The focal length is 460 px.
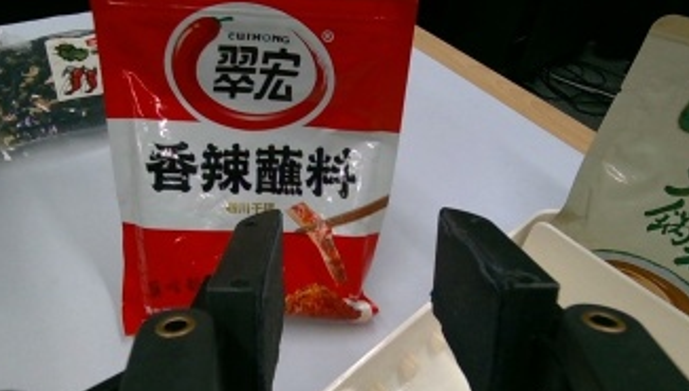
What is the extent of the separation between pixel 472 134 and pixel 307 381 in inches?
11.01

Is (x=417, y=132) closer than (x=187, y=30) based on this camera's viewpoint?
No

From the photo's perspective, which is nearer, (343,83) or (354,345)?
(343,83)

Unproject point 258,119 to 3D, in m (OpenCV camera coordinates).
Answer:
(-0.041, -0.037, 0.221)

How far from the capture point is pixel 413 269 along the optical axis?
12.40 inches

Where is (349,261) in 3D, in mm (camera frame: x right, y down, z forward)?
(3, 37, 256)

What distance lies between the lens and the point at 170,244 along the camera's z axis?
0.779 feet

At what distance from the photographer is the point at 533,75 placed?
185.9 cm

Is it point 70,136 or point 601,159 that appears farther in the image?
point 70,136

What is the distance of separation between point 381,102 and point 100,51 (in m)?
0.131

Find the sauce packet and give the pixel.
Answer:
[250, 151]

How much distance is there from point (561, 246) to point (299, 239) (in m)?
0.146

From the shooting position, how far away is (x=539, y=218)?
0.289 metres

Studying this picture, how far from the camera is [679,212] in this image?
0.243 metres

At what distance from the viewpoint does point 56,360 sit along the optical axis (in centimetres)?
24.3

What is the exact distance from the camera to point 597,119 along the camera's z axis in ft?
5.692

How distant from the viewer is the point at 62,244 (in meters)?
0.298

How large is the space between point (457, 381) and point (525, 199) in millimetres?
177
